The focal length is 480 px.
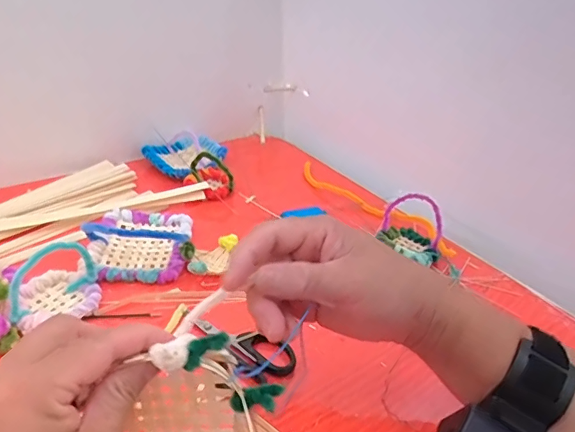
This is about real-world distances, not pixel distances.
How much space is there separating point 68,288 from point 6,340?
0.225ft

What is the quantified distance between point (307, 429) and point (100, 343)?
0.174m

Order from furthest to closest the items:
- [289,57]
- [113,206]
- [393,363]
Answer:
[289,57]
[113,206]
[393,363]

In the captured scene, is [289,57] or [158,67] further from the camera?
[289,57]

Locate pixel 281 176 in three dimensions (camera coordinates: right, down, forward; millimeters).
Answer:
(-9, -56, 676)

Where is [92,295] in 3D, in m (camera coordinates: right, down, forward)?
(-0.163, 0.066, 0.402)

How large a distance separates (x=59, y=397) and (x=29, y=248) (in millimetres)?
316

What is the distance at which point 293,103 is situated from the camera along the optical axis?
2.448 feet

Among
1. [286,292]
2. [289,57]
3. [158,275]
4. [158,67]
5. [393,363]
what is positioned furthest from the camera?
[289,57]

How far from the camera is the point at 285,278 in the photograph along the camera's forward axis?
272 millimetres

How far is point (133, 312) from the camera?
1.315 feet

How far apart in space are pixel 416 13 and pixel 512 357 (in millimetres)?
304

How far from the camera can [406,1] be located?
44.3 centimetres

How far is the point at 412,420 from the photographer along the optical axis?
342mm

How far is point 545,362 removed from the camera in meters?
0.285

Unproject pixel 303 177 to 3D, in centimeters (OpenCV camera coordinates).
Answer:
(2.2, -5.2, 64.6)

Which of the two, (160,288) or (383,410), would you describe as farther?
(160,288)

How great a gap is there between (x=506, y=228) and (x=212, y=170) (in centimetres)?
34.3

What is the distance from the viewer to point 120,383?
0.744ft

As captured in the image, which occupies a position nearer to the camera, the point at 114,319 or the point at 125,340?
the point at 125,340

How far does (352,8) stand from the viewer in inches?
22.55

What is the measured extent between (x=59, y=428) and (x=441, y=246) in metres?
0.398

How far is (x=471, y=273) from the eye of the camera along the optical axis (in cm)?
51.4
